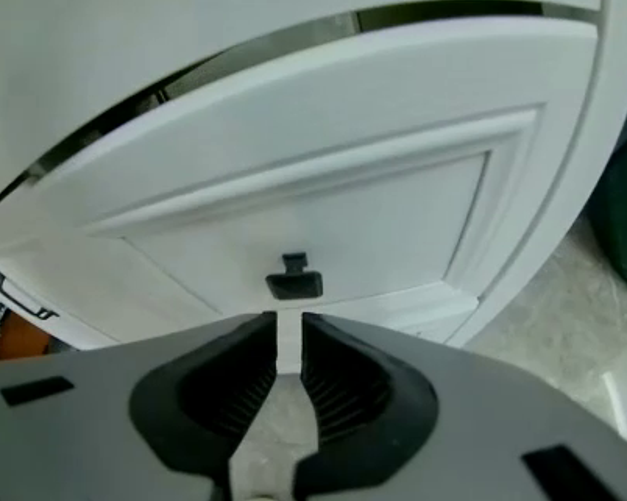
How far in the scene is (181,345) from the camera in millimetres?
80

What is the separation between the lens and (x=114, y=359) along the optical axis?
63mm

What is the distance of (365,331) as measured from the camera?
0.328 ft

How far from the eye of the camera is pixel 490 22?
39 mm

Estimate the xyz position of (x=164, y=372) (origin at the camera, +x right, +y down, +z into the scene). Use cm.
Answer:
(-4.3, 3.9, 6.3)

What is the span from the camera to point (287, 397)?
1.872 feet

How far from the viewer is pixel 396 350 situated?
0.09 meters

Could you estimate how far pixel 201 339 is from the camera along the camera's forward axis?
8.7 cm

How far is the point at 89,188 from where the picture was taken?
0.246 feet

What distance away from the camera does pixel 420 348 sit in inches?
3.31
